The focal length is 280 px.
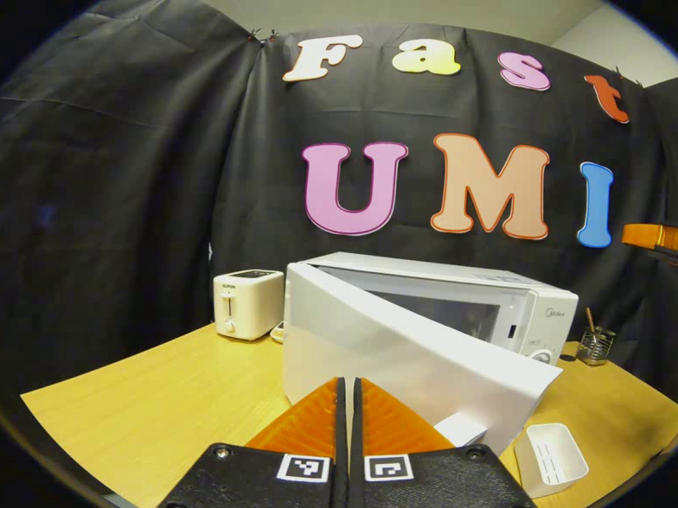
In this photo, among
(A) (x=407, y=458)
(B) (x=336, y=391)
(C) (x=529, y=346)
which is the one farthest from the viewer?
(C) (x=529, y=346)

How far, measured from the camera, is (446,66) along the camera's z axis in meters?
0.650

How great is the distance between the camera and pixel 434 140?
0.649m

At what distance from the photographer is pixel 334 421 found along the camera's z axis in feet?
0.312

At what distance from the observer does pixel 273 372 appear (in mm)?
458

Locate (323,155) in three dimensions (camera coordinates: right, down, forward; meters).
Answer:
(-0.046, -0.325, 0.759)

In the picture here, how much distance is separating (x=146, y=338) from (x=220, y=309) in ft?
0.914

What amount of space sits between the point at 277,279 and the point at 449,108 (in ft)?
2.390

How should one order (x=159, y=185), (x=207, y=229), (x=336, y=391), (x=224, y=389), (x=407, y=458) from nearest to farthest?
(x=407, y=458)
(x=336, y=391)
(x=224, y=389)
(x=159, y=185)
(x=207, y=229)

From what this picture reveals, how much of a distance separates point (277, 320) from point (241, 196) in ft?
1.486

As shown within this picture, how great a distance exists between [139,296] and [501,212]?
0.972m

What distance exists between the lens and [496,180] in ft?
1.993

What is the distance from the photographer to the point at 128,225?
54.5cm

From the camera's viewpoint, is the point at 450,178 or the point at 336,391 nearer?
the point at 336,391

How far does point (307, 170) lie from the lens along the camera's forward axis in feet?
2.557

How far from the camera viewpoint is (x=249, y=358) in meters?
0.511

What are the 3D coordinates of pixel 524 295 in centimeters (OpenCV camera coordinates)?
(24.5, 6.2, 30.3)

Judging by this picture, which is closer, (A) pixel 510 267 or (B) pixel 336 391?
(B) pixel 336 391

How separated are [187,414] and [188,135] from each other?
0.816 m

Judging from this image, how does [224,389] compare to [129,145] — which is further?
[129,145]

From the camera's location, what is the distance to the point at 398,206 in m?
0.696

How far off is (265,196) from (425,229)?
1.601 feet

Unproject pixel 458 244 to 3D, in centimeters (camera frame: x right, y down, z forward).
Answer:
(30.3, -3.0, 65.3)
